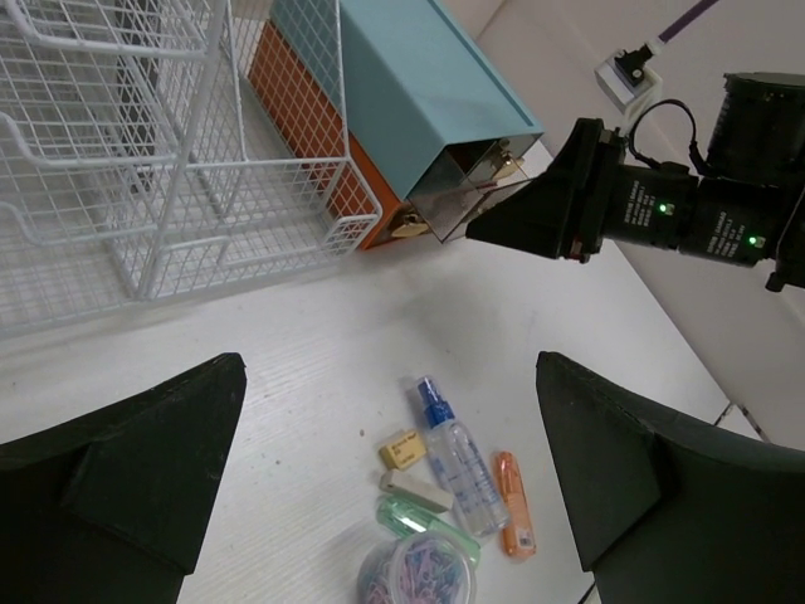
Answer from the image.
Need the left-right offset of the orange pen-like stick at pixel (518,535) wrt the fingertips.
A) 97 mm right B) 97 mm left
A) 97 mm right

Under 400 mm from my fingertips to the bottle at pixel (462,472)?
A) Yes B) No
A) Yes

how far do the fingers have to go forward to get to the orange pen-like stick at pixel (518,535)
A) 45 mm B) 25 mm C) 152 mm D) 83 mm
B) 25 mm

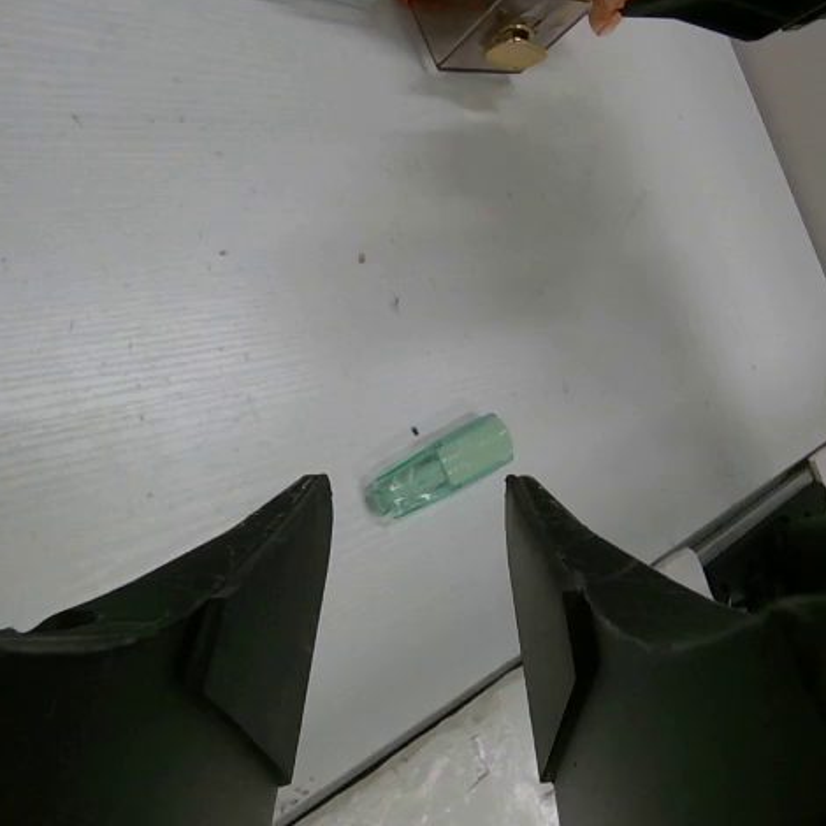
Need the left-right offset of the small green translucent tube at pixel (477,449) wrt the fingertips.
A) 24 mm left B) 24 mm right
B) 24 mm right

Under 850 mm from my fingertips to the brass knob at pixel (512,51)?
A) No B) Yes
B) Yes

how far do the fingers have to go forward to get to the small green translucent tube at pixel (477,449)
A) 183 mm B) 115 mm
B) 115 mm

